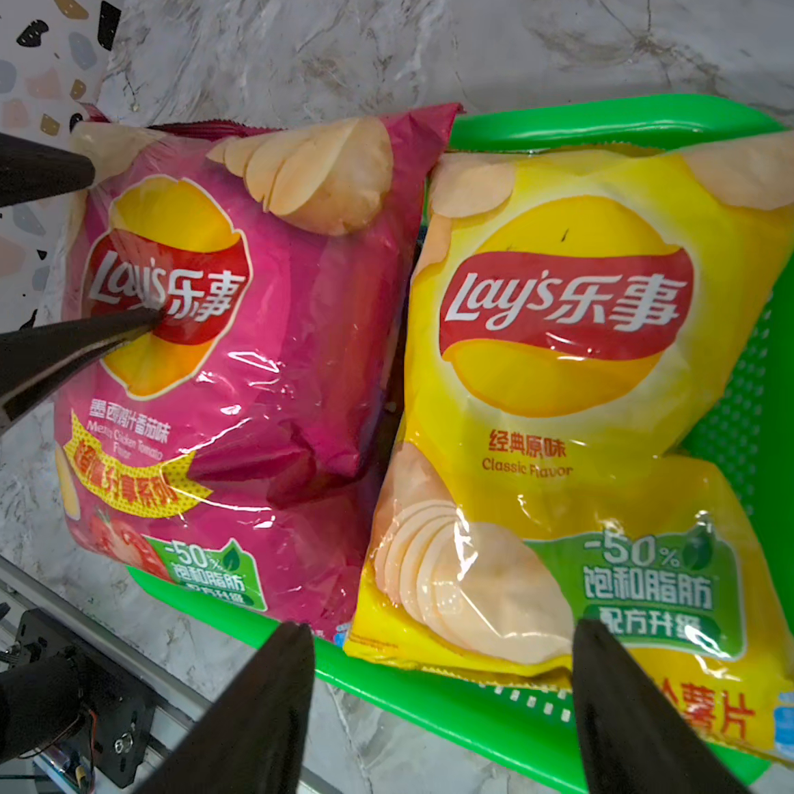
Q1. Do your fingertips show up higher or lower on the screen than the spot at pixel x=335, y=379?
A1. lower

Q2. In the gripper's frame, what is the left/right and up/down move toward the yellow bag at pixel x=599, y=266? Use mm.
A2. right by 49 mm, up by 53 mm

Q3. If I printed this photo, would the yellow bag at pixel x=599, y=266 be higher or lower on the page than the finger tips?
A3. higher

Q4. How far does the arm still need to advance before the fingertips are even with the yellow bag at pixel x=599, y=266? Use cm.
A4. about 8.3 cm

